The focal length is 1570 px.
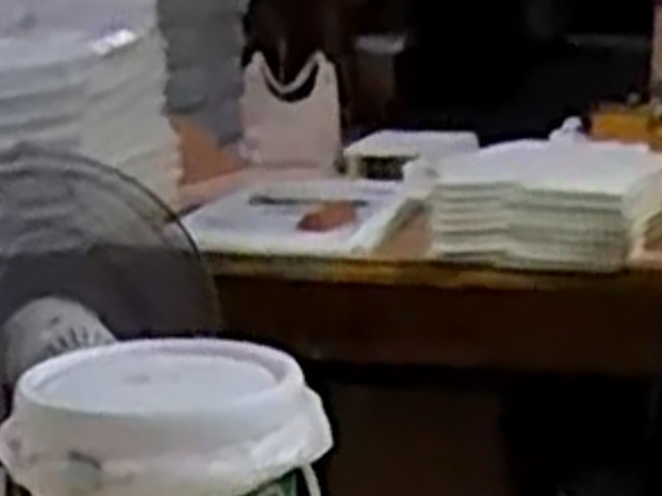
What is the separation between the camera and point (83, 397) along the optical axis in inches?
53.11

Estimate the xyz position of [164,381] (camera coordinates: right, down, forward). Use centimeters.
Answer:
(-15.0, 12.0, 142.7)

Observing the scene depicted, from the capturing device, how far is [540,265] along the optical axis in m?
2.965

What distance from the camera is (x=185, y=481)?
130.9 cm

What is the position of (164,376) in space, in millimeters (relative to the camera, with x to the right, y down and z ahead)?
(-153, 118, 1448)

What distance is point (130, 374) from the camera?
1412mm

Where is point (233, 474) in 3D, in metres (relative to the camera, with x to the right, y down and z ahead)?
(-0.082, 0.188, 1.319)

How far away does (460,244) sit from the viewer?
2978 millimetres

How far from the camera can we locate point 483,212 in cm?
294.7

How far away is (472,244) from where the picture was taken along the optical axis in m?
2.927

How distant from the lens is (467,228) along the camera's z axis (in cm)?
294.3

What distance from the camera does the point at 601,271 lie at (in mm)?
2949
